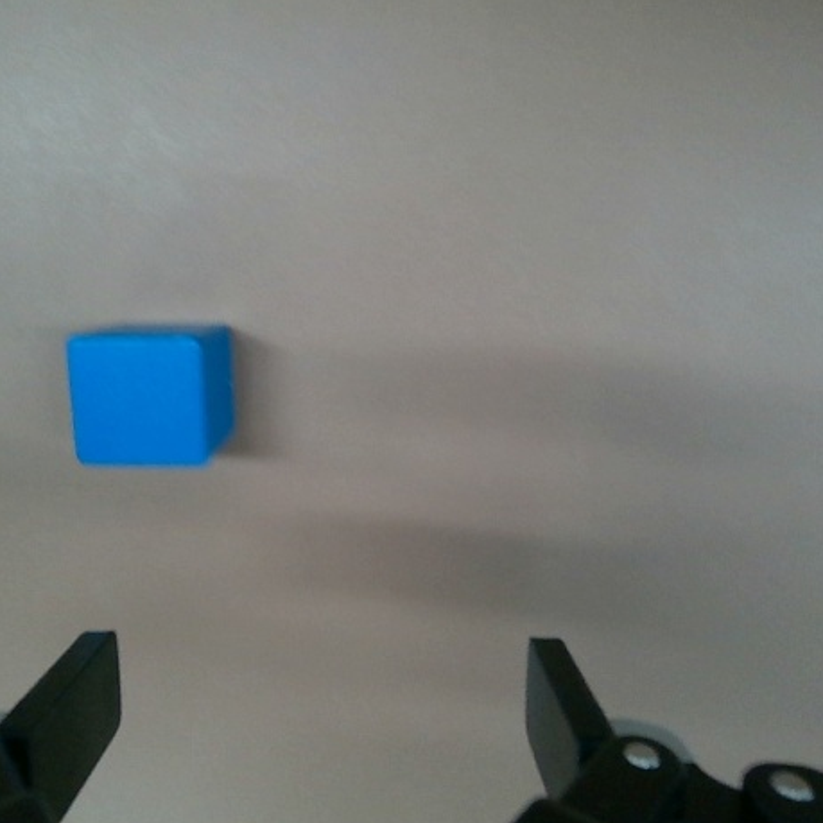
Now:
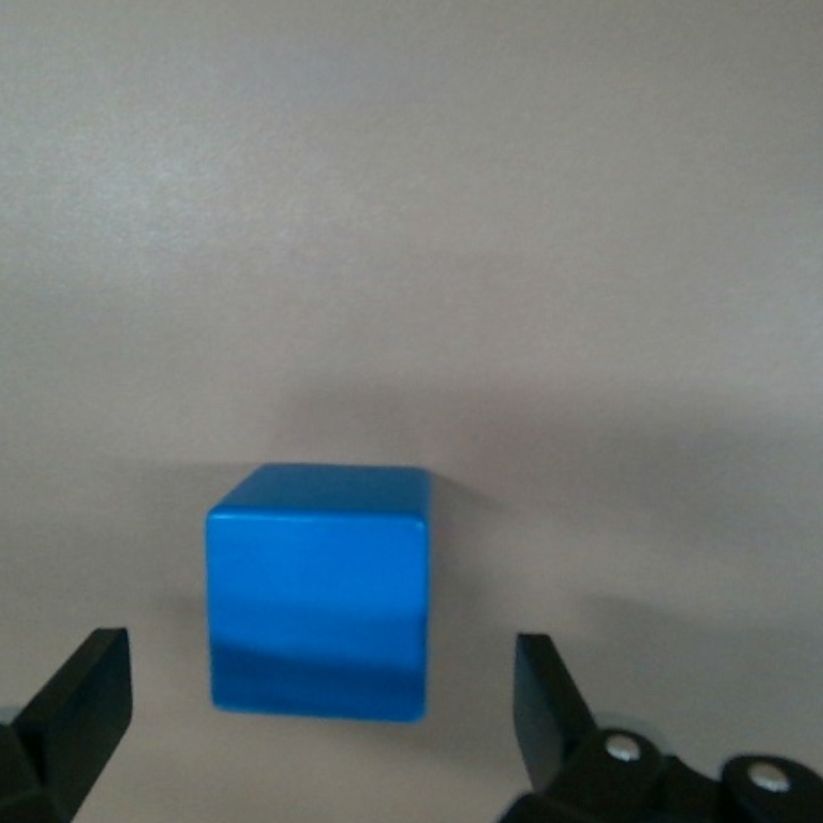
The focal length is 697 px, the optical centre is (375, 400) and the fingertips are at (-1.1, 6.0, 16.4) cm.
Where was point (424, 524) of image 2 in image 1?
[203, 345]
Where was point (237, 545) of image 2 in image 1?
[90, 365]
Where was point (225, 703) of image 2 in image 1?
[88, 461]
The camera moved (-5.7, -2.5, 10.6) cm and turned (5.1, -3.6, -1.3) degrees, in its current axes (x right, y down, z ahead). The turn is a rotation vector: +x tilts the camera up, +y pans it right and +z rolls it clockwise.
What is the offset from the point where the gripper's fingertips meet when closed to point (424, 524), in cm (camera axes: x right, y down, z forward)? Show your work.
Match in image 1: (203, 345)
Lens distortion: small
Corrected for the turn = (203, 345) rotated by (-5.1, 3.6, 1.3) degrees = (250, 404)
Parallax in x = 250 - 424 = -174 px
Pixels from centre = 250 - 375 = -125 px
Depth = (focal length * move right - pixels from centre * move ahead) / parallax = (697 * (-5.7) - (-125) * 10.6) / (-174) = (-3972.9 - (-1325)) / (-174) = -2647.9 / (-174) = 15.2 cm
Right of the camera = (x - centre x) * depth / focal length = (424 - 375) * 15.2 / 697 = 1.1 cm
Down from the camera = (y - centre y) * depth / focal length = (524 - 400) * 15.2 / 697 = 2.7 cm
From the fingertips = (right, down, depth) - fingertips = (1.1, 2.7, 15.2) - (-1.1, 6.0, 16.4) = (2.2, -3.3, -1.2) cm
Between the fingers? no
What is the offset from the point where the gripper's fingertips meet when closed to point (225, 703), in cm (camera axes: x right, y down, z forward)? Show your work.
Match in image 1: (88, 461)
Lens distortion: small
Corrected for the turn = (88, 461) rotated by (-5.1, 3.6, 1.3) degrees = (133, 516)
Parallax in y = 516 - 703 = -187 px
Pixels from centre = 516 - 400 = 116 px
Depth = (focal length * move down - pixels from centre * move ahead) / parallax = (697 * (-2.5) - 116 * 10.6) / (-187) = (-1742.5 - 1229.6) / (-187) = -2972.1 / (-187) = 15.9 cm
Right of the camera = (x - centre x) * depth / focal length = (225 - 375) * 15.9 / 697 = -3.4 cm
Down from the camera = (y - centre y) * depth / focal length = (703 - 400) * 15.9 / 697 = 6.9 cm
From the fingertips = (right, down, depth) - fingertips = (-3.4, 6.9, 15.9) - (-1.1, 6.0, 16.4) = (-2.3, 0.9, -0.5) cm
Between the fingers? maybe
